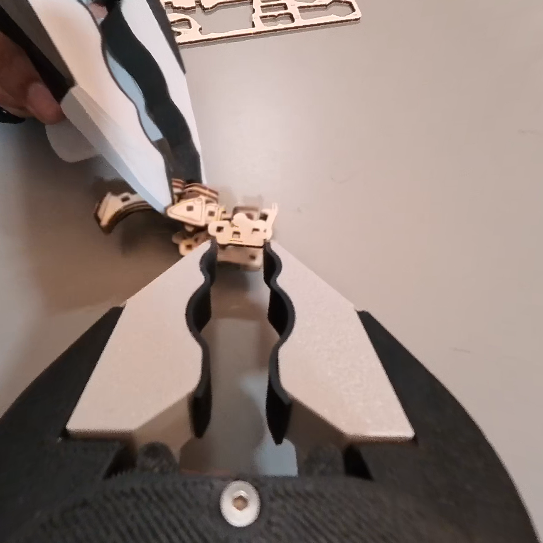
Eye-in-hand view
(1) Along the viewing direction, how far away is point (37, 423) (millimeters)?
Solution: 60 mm
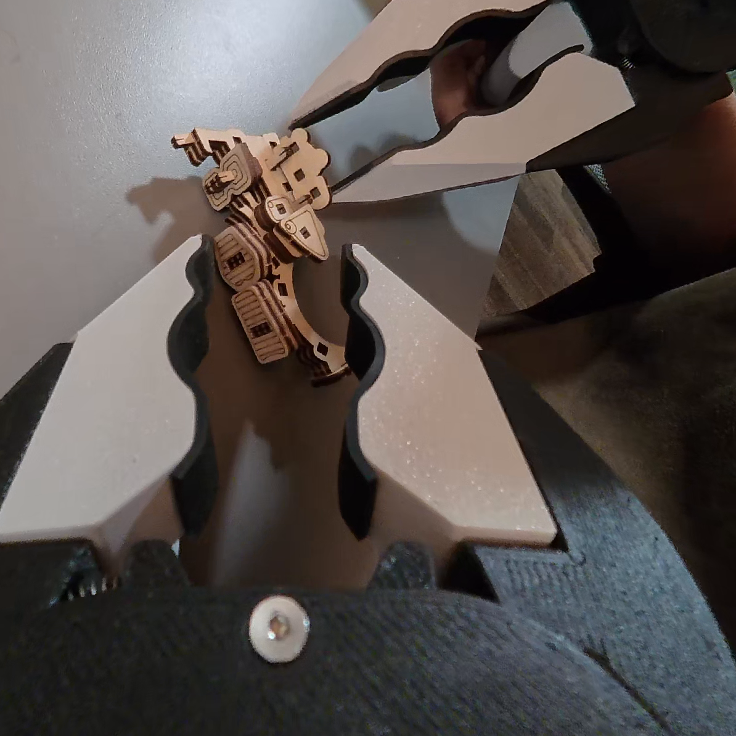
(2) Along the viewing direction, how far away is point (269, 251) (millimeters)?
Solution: 140 mm
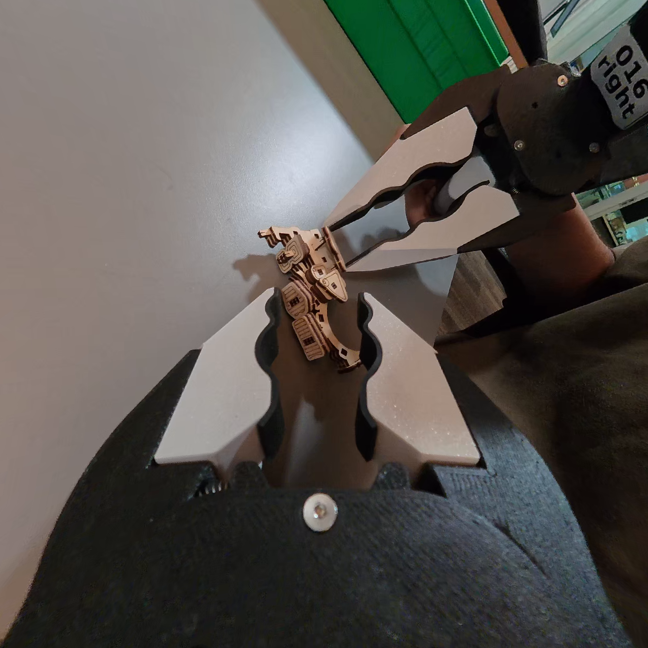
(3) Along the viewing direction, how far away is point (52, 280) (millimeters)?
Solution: 102 mm
